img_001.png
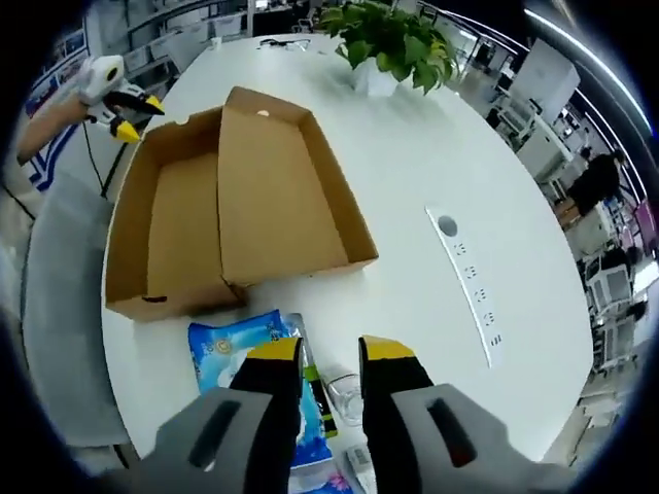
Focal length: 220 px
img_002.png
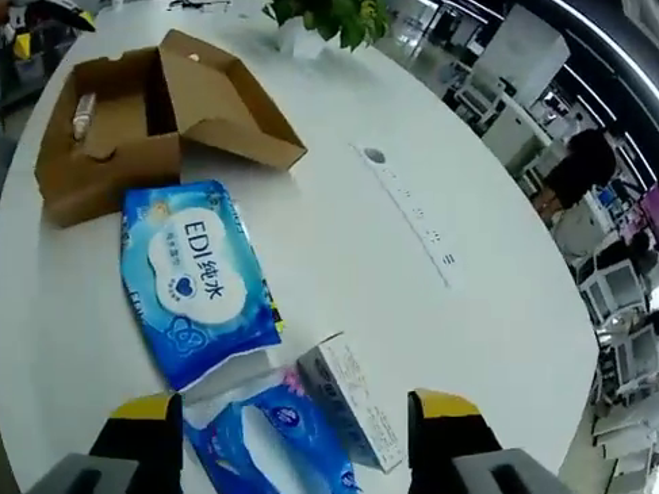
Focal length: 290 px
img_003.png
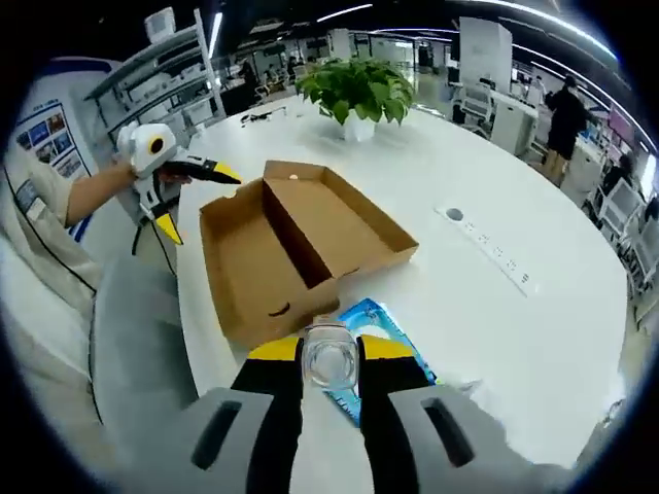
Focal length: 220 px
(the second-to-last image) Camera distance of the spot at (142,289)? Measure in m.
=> around 0.193 m
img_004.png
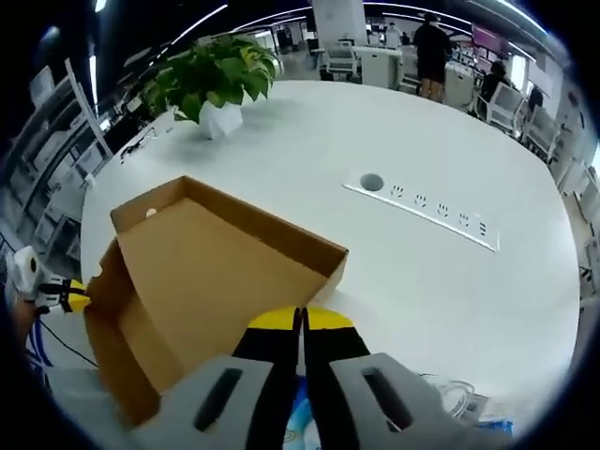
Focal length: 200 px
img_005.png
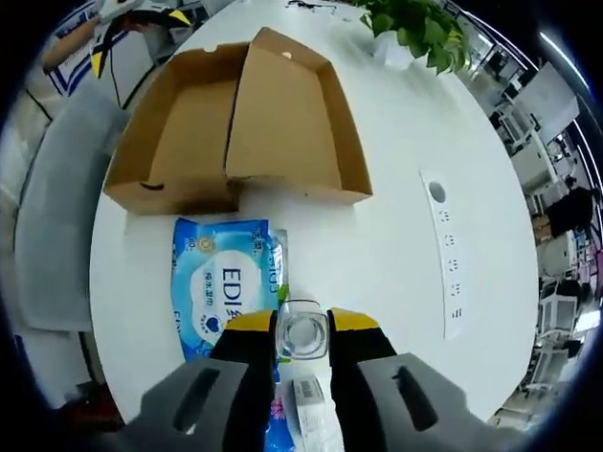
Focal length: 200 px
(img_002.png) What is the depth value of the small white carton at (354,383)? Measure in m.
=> around 0.189 m
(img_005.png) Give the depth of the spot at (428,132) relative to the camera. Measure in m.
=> around 0.340 m
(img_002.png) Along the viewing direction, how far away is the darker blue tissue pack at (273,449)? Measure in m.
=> around 0.147 m
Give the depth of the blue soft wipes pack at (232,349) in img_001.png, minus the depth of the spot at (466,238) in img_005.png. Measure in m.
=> -0.101 m
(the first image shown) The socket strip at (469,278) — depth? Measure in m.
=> around 0.286 m
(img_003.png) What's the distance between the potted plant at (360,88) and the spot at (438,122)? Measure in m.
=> around 0.541 m
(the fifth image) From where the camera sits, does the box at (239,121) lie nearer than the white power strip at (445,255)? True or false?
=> true
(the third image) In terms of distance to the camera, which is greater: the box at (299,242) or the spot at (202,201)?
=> the spot at (202,201)
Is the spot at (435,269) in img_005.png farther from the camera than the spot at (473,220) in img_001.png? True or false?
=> false
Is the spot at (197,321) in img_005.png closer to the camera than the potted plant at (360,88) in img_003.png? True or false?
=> true
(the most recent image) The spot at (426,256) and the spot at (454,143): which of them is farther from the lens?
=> the spot at (454,143)
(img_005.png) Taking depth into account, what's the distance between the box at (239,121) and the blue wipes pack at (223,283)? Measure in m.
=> around 0.162 m
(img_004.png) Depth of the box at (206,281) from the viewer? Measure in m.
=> around 0.173 m
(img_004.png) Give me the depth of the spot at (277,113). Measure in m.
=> around 0.541 m
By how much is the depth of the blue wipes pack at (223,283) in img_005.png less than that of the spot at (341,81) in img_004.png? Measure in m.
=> 2.285 m
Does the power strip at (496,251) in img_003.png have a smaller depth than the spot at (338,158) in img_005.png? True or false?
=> false
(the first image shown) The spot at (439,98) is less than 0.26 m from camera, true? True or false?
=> false
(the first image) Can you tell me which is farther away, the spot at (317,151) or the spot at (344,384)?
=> the spot at (317,151)
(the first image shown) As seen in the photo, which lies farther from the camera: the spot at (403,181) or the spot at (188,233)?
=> the spot at (403,181)
